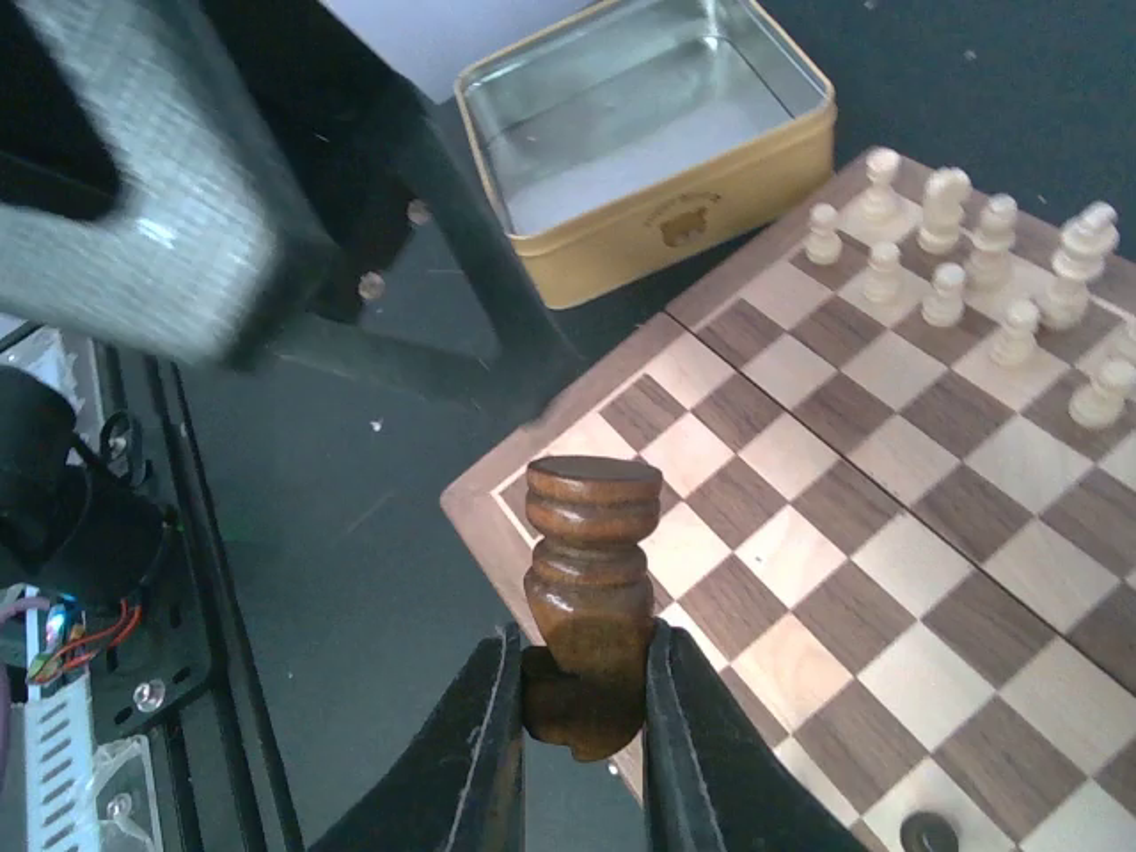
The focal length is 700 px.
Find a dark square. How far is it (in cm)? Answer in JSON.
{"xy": [849, 613], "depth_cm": 24.7}
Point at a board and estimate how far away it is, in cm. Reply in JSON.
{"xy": [893, 542], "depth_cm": 25.4}
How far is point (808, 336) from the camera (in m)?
0.309
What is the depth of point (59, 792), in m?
0.341
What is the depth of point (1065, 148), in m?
0.344
